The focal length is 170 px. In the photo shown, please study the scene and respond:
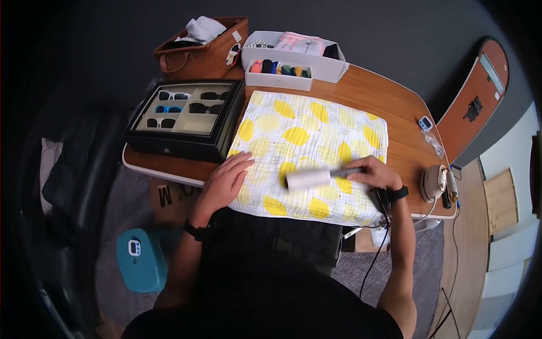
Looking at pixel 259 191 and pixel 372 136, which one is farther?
pixel 372 136

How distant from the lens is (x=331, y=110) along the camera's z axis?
49.5 centimetres

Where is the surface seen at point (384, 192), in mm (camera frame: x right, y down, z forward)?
(271, 46, 389)

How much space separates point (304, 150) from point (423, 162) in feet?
1.588

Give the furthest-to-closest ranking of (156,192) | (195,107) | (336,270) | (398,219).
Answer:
(336,270) > (156,192) > (195,107) > (398,219)

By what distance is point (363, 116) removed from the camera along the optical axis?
19.61 inches

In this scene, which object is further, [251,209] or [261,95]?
[261,95]

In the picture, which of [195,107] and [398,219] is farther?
[195,107]

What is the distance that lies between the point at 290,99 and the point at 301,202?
1.017 feet

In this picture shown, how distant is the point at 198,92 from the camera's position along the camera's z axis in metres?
0.481

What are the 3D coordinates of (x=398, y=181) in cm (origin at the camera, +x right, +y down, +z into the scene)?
(29.4, 1.6, 35.5)

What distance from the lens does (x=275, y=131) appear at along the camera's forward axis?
46.5 cm

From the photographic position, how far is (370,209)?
1.330 feet

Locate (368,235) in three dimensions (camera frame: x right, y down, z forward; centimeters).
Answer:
(51.6, 35.1, 87.6)

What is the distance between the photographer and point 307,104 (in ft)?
1.621

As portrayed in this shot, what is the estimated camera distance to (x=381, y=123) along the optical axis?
49.5 cm

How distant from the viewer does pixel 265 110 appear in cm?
47.5

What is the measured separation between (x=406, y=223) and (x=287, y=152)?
36.5 cm

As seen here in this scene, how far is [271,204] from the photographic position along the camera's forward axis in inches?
15.98

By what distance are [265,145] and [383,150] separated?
36.4 centimetres

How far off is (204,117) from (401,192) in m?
0.567

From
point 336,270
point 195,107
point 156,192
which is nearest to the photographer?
point 195,107

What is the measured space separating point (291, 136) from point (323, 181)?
0.159 meters
